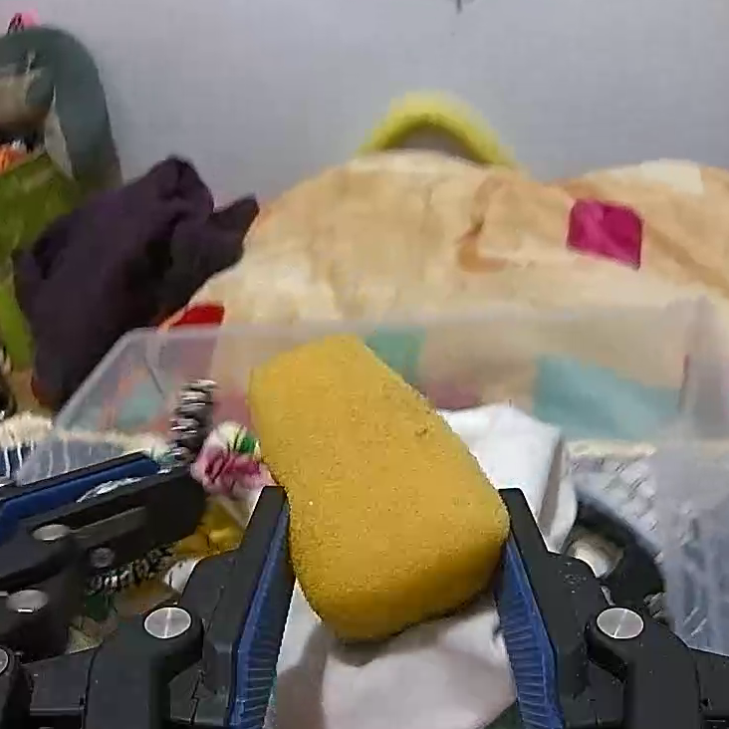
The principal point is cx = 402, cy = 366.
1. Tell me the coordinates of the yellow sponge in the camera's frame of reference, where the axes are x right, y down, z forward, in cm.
[0.2, 2.8, 10.6]
